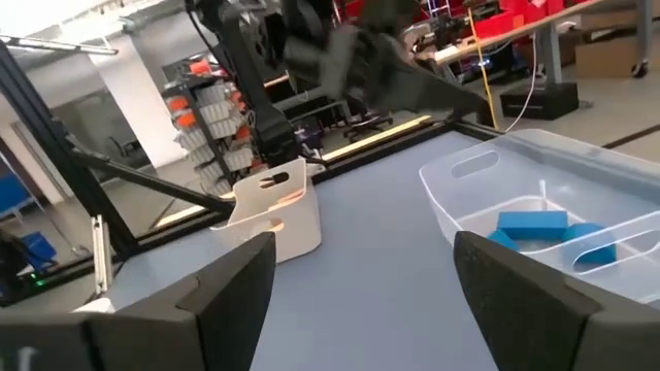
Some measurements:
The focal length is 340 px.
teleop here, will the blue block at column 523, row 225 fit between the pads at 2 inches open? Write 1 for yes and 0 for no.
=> 1
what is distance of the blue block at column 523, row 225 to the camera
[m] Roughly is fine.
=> around 0.33 meters
